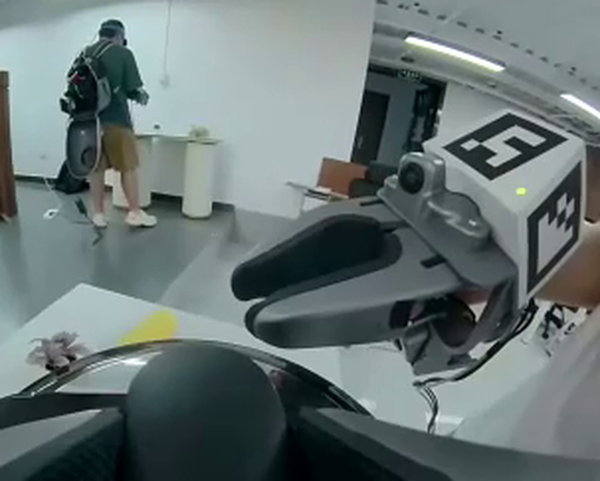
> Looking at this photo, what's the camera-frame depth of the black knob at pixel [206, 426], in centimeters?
8.8 centimeters.
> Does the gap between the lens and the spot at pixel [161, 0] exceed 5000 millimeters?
No.
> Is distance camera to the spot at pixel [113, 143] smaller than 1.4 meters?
No.
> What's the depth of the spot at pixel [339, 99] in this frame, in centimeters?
284.0 centimeters.
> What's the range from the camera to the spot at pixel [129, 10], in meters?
2.404 meters.
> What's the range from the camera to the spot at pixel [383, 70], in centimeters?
484.8 centimeters.
